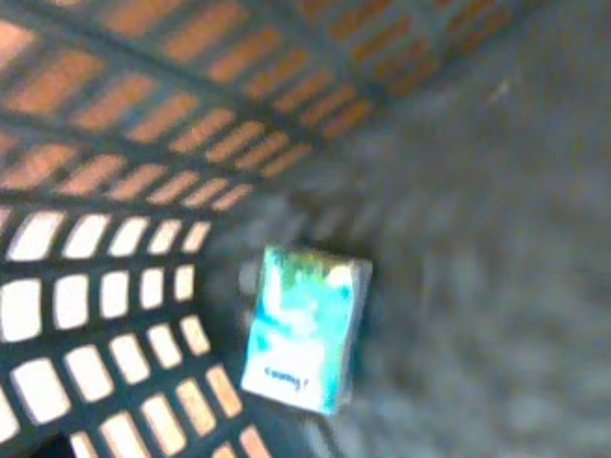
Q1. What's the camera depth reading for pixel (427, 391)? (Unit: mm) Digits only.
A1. 301

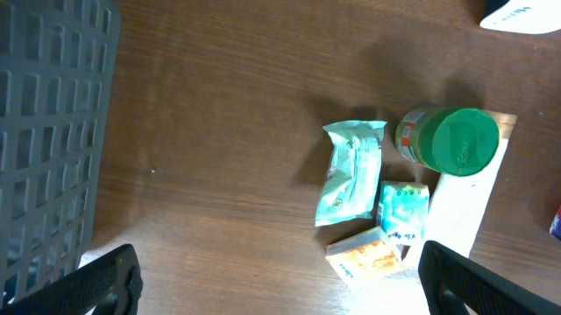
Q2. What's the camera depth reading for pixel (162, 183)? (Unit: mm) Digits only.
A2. 345

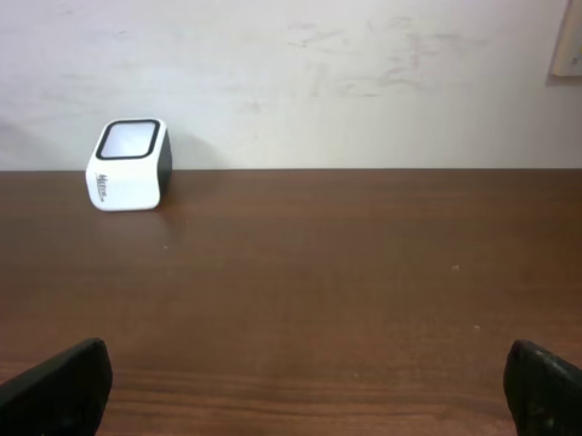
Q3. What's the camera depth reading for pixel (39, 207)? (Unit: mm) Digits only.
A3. 542

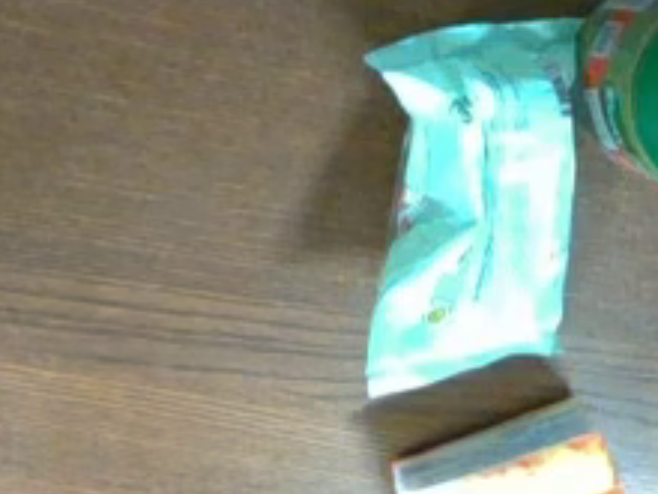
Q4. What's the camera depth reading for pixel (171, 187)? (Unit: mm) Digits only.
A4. 343

